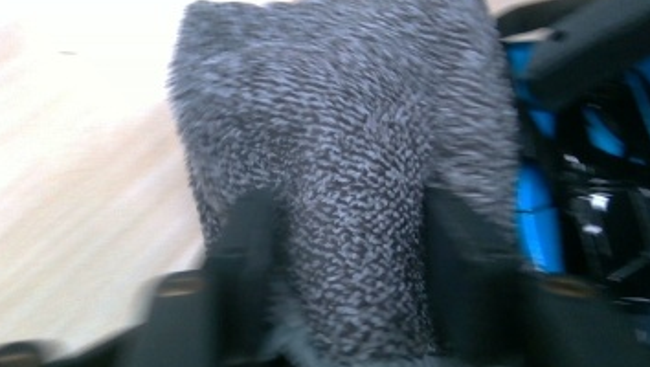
Say which is more distant from the camera: the point at (50, 125) or the point at (500, 334).
the point at (50, 125)

The point at (278, 300) — depth?
8.1 cm

Which is farther away in this picture, the point at (43, 314) or the point at (289, 118)?
the point at (43, 314)

How far back is the point at (57, 61) relative to the point at (294, 206), as seen by the camera?
7.2 cm

What is the distance between the point at (294, 206) and the point at (289, 118), measured point to point?
2.0 cm

